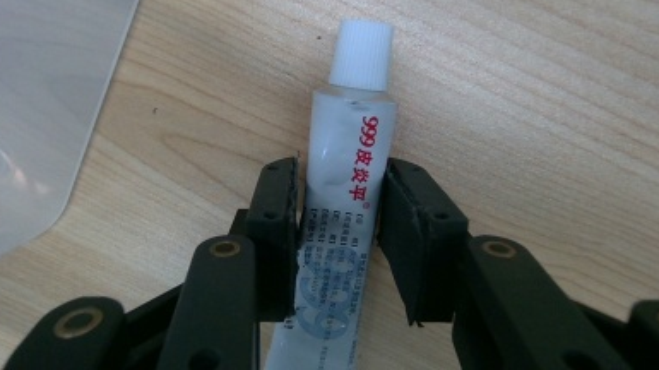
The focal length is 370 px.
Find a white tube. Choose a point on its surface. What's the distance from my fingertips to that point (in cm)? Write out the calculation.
Where the fingertips would meet: at (338, 185), depth ≈ 11.2 cm
White tube: at (350, 172), depth ≈ 8.1 cm
Ahead = object depth - fingertip depth = 8.1 - 11.2 = -3.1 cm
Right of the fingertips ≈ 0.0 cm
Down from the fingertips ≈ -0.5 cm
Straight-line distance = √(ahead² + right² + down²) = √((-3.1)² + 0.0² + (-0.5)²) = 3.1 cm
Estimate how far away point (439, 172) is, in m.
0.11
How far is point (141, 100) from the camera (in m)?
0.11
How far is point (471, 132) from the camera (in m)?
0.11
